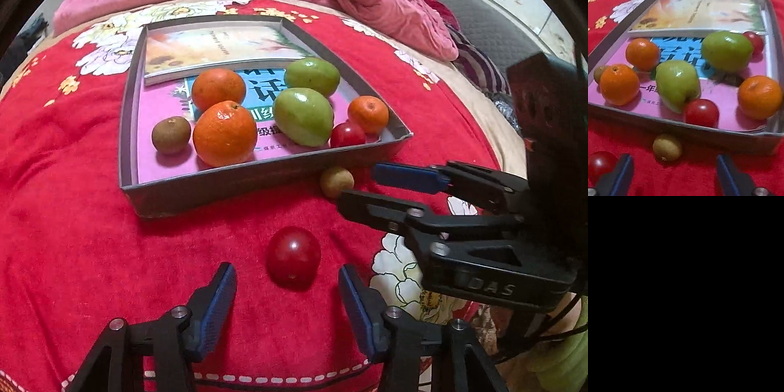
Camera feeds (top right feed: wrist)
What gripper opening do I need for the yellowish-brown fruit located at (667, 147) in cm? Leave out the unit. 2.3
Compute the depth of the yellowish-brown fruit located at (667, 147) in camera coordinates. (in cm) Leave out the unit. 13.9
